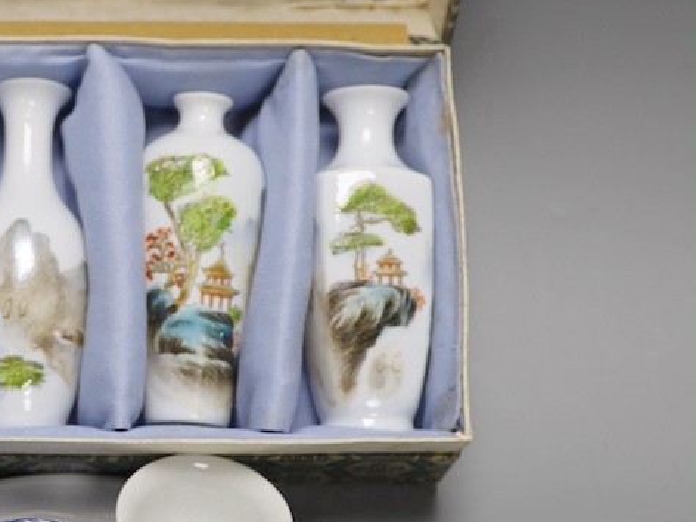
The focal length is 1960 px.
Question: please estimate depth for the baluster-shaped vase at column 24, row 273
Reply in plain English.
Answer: The baluster-shaped vase at column 24, row 273 sits 71.4 centimetres from the camera.

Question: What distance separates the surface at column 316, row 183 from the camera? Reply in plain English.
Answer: From the look of it, the surface at column 316, row 183 is 73.0 centimetres from the camera.

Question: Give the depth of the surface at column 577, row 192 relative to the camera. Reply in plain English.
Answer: The estimated depth of the surface at column 577, row 192 from the camera is 80.3 centimetres.

